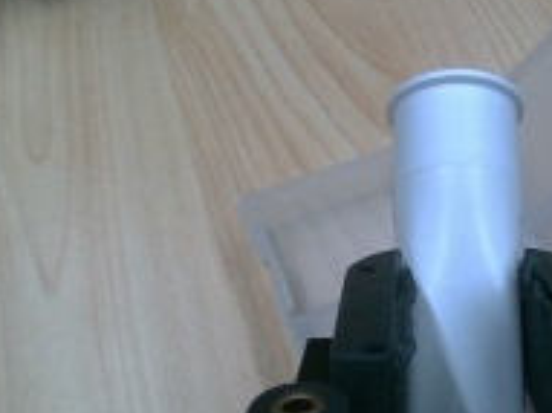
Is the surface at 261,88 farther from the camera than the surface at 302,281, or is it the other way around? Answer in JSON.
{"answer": "surface at 261,88"}
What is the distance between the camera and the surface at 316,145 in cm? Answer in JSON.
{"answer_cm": 22.1}
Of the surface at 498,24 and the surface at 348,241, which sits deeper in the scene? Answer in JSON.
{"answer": "surface at 498,24"}
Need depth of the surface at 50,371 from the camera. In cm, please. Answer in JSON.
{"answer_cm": 18.8}
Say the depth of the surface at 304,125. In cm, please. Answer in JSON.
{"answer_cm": 22.6}
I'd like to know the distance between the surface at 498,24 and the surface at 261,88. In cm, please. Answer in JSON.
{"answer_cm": 9.8}
